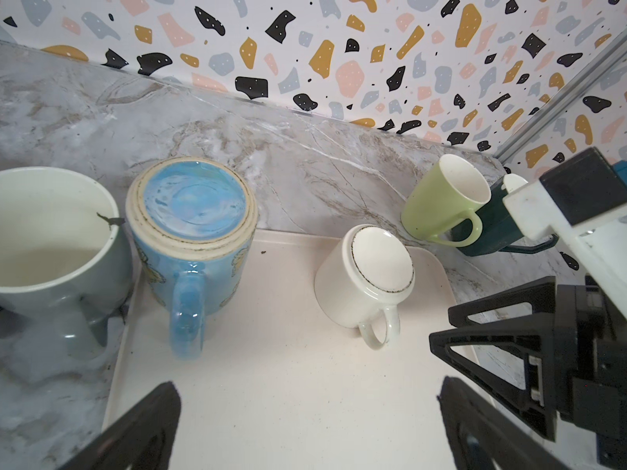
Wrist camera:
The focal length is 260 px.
Operator: Is it the case that the spot at pixel (290, 290) is closer to the camera than the spot at pixel (202, 360)? Reply YES or NO.
Robot: NO
Operator: Depth of the spot at pixel (247, 385) from the viewer? Answer in a sentence.
Robot: The estimated depth of the spot at pixel (247, 385) from the camera is 23.2 centimetres.
Operator: Give the 3D distance separating the spot at pixel (341, 277) and the spot at pixel (290, 290). Answer in a sentence.
Robot: The actual distance between the spot at pixel (341, 277) and the spot at pixel (290, 290) is close to 7.4 centimetres.
Operator: What depth does the camera see the spot at pixel (611, 317) at? Answer in a sentence.
Robot: The distance between the lens and the spot at pixel (611, 317) is 14.2 centimetres.
Operator: Quick one: the spot at pixel (341, 277) or the spot at pixel (125, 64), which is farther out from the camera? Answer in a sentence.
Robot: Of the spot at pixel (125, 64) and the spot at pixel (341, 277), the camera is farther from the spot at pixel (125, 64).
Operator: Let me know the depth of the spot at pixel (435, 309). Answer in a sentence.
Robot: The z-distance from the camera to the spot at pixel (435, 309) is 35.4 centimetres.
